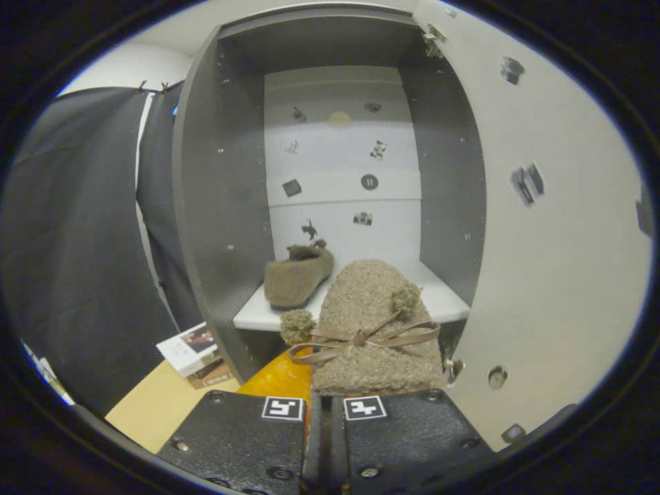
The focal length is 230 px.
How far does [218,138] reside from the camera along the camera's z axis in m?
0.264

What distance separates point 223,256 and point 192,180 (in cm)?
12.5

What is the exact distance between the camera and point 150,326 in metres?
0.704

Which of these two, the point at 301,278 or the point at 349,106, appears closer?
the point at 301,278

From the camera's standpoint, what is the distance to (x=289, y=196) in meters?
0.493

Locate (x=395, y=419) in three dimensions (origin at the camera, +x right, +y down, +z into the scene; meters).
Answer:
(0.024, 0.068, 0.053)

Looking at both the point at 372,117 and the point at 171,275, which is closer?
the point at 372,117

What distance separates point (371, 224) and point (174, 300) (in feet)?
3.038

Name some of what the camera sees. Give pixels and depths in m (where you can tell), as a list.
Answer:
- shoe cabinet (217, 207): 0.274 m
- fuzzy tan shoe (373, 322)

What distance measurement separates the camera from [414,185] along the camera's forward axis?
0.471 meters

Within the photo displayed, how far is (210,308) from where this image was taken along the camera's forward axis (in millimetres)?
230

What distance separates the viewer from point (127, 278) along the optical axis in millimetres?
636

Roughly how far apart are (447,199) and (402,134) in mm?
233

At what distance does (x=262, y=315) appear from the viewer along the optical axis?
0.287 metres

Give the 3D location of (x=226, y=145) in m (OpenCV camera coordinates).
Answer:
(-0.157, -0.183, 0.289)

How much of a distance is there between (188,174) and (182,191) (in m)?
0.027

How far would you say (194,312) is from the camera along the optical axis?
2.717ft
